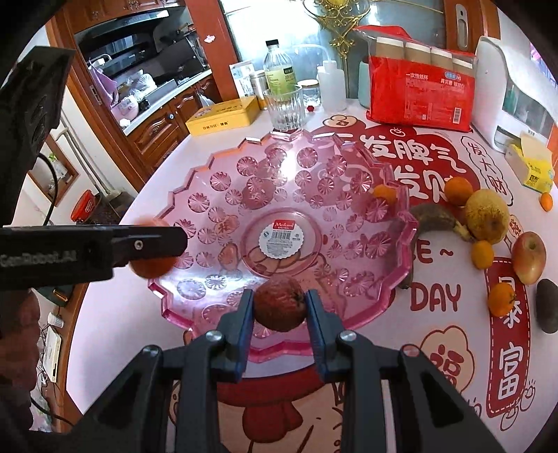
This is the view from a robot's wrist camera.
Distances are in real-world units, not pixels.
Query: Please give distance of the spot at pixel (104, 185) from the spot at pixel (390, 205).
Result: 152.5 centimeters
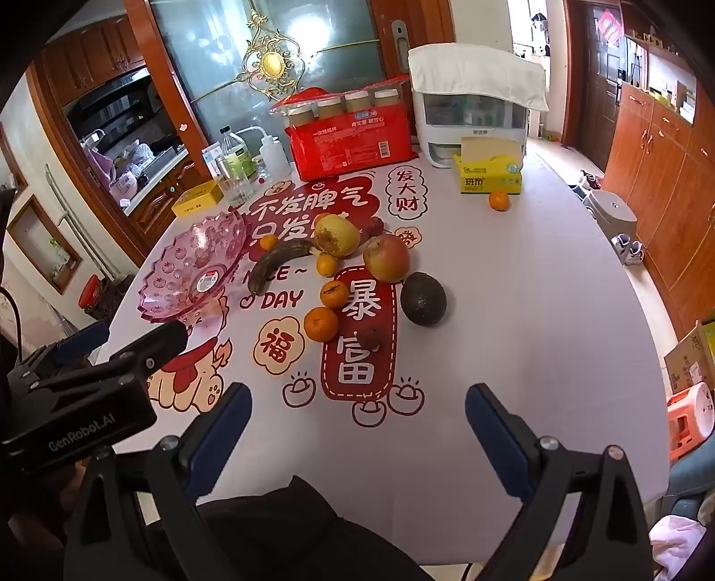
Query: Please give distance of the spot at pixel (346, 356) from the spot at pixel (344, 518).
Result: 20.0 centimeters
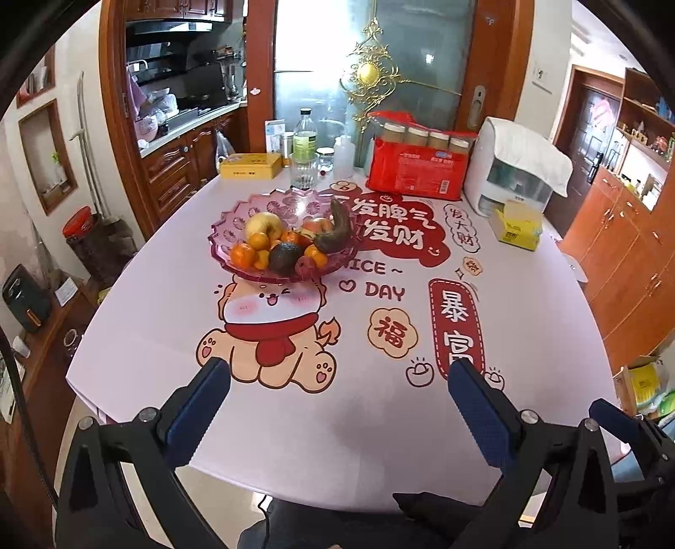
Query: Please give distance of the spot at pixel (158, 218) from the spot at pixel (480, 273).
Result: 160.0 centimeters
